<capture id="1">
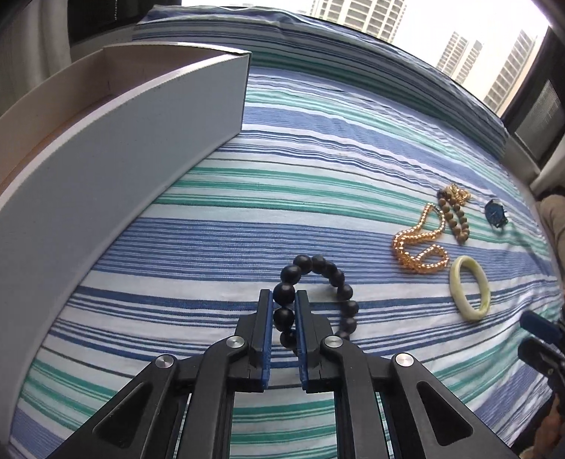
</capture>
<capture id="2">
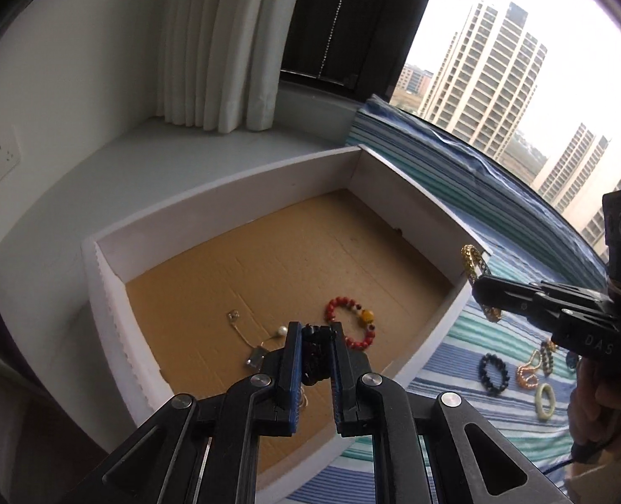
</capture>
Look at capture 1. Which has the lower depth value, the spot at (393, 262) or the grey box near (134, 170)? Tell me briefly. Closer: the grey box near (134, 170)
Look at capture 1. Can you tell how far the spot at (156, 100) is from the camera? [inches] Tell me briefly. The spot at (156, 100) sits about 4.9 inches away.
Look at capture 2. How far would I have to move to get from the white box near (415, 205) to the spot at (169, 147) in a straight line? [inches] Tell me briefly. It's about 22.2 inches.
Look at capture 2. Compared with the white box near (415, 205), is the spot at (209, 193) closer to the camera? Yes.
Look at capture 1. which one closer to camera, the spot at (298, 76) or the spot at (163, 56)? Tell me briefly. The spot at (163, 56) sits closer.
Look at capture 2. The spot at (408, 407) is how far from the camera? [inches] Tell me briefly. It's 2.4 inches away.
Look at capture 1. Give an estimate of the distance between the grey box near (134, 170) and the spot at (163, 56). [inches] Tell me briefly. It's about 6.9 inches.
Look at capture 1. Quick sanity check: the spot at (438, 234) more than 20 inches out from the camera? No.
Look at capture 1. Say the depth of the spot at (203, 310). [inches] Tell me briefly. I'd estimate 5.6 inches.
